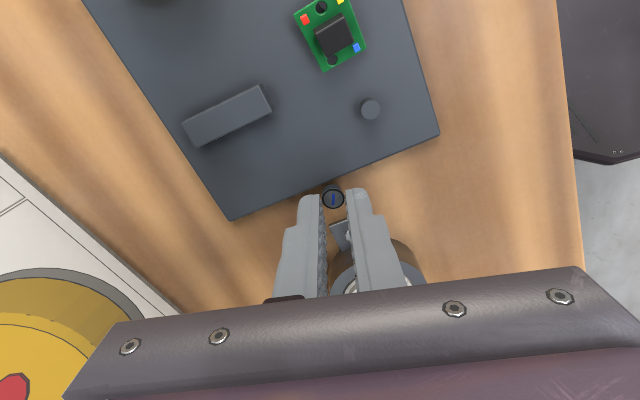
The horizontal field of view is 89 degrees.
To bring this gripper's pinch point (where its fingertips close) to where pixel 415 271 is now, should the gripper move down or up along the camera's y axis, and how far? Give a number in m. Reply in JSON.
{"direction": "down", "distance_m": 0.037}

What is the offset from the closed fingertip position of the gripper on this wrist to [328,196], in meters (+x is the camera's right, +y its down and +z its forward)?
(-0.003, -0.006, -0.005)

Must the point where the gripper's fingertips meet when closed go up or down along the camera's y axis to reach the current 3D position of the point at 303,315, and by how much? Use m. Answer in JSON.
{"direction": "down", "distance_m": 0.021}

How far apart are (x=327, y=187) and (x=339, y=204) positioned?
0.010 metres

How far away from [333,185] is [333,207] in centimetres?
1.1

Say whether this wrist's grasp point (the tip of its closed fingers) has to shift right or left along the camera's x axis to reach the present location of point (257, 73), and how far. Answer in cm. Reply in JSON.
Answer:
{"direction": "left", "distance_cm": 3.8}

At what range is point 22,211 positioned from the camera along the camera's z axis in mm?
177

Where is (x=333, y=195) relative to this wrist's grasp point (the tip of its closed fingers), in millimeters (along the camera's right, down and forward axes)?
(-1, -7, -5)

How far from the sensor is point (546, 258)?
210 millimetres

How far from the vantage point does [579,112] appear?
0.697m

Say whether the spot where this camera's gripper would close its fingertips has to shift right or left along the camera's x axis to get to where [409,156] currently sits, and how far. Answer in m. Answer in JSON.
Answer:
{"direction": "right", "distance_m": 0.042}

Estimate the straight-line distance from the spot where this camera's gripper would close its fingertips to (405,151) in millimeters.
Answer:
52

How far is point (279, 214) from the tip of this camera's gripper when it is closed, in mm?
46

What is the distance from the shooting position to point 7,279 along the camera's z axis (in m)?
0.168

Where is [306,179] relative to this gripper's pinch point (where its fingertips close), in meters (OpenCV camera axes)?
(-0.015, -0.016, 0.017)

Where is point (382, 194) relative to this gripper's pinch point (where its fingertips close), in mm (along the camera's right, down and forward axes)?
(29, -8, 26)

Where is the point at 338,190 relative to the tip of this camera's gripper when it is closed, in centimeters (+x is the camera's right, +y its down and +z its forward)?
(0.1, -0.9, -0.6)

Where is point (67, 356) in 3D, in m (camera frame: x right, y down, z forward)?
(-0.139, 0.086, 0.179)

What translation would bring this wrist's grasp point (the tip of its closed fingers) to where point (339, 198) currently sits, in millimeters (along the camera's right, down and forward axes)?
(2, -5, -4)
